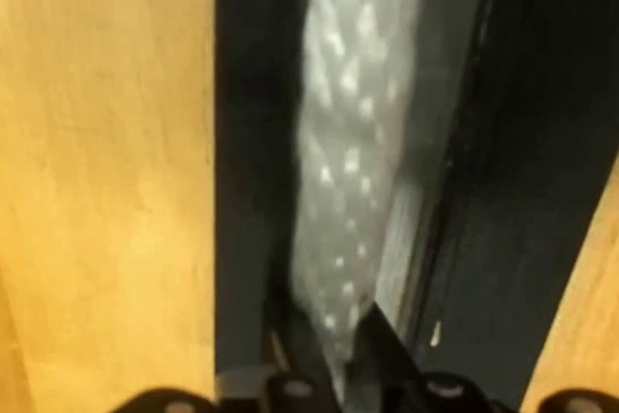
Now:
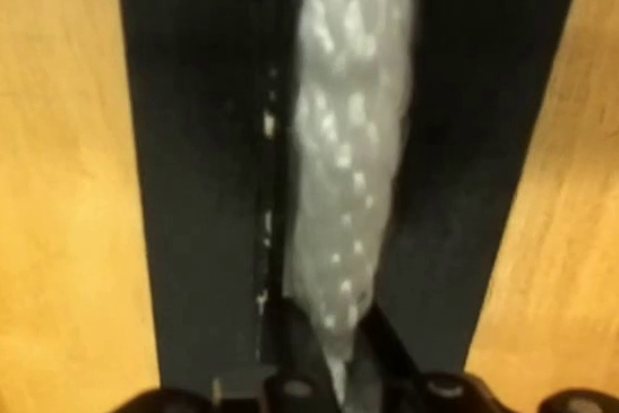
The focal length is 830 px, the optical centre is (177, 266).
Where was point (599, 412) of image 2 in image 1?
on the gripper
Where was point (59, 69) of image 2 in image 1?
[125, 107]
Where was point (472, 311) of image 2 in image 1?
[534, 361]
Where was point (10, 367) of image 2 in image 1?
[49, 395]
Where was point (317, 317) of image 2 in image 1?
on the gripper
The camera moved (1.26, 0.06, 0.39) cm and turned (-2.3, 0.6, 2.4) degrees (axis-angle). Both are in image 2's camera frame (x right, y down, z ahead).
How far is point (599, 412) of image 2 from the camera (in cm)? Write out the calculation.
Same point in image 1: it moves with the camera, so can't triangulate
Estimated depth ≈ 11.8 cm
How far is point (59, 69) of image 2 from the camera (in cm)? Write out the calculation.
Same point in image 1: (125, 107)
Lens distortion: small
Corrected for the turn = (125, 107) rotated by (2.3, -0.6, -2.4) degrees = (108, 75)
Parallax in x = 108 − 59 = 49 px
Pixels from centre = 108 − 177 = -69 px
Depth = (focal length × move right − pixels from centre × move ahead) / parallax = (830 × 1.26 − (-69) × 0.39) / 49 = (1045.8 − (-26.91)) / 49 = 1072.71 / 49 = 21.9 cm
